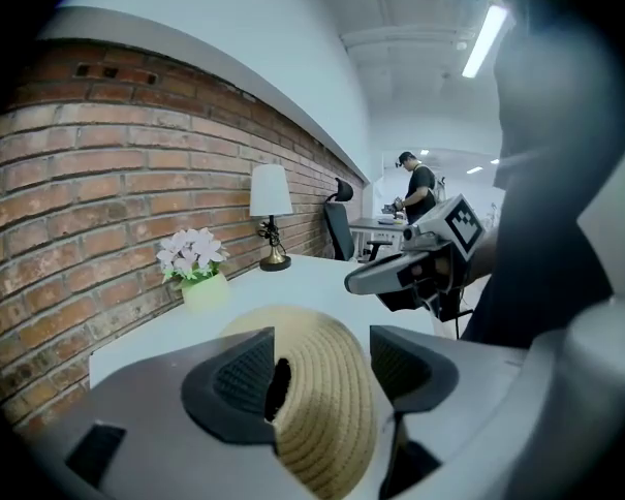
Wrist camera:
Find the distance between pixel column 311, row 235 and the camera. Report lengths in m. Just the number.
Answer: 1.067
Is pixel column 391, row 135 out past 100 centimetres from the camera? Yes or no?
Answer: yes
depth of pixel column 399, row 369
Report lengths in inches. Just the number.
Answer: 2.2
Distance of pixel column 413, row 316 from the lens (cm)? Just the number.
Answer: 30.9
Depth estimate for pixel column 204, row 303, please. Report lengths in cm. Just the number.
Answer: 33.7
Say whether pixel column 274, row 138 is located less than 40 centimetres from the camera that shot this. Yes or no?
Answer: no
